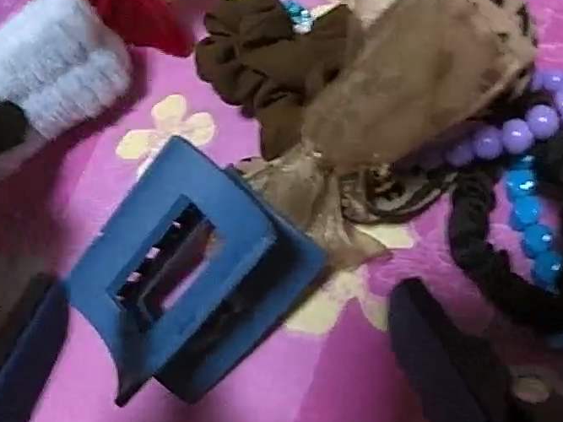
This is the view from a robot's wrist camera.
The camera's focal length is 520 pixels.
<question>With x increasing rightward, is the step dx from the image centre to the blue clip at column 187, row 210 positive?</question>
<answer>no</answer>
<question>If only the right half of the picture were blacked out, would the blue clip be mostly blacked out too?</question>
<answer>no</answer>
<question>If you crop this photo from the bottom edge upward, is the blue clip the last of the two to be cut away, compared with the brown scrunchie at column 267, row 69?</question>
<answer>no</answer>
